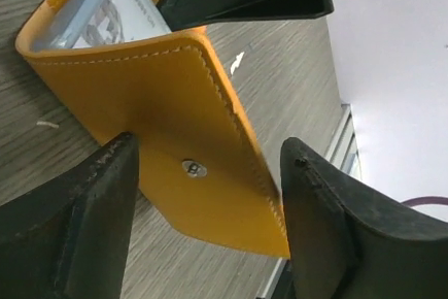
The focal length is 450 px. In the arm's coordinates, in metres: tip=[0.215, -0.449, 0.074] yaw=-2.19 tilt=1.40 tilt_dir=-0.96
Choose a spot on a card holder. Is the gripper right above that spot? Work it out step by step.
Card holder: pixel (146, 87)
Spot straight below the gripper: (173, 149)
Offset right in the picture ≈ -0.033 m
Offset up in the picture ≈ 0.011 m
Picture right, in the arm's axes = (cos(yaw), sin(yaw)) = (cos(-2.19), sin(-2.19)) = (-0.580, -0.814)
Picture up, in the arm's axes = (-sin(yaw), cos(yaw)) = (0.814, -0.580)
Move = offset right * picture right + offset up * picture up = -0.033 * (-0.580, -0.814) + 0.011 * (0.814, -0.580) = (0.028, 0.020) m
Goal = tip + move = (0.215, -0.449) + (0.028, 0.020) = (0.243, -0.429) m
Distance to move = sqrt(0.028^2 + 0.020^2) = 0.034 m
Lined up (within 0.02 m)? 0.034 >= 0.02, so no
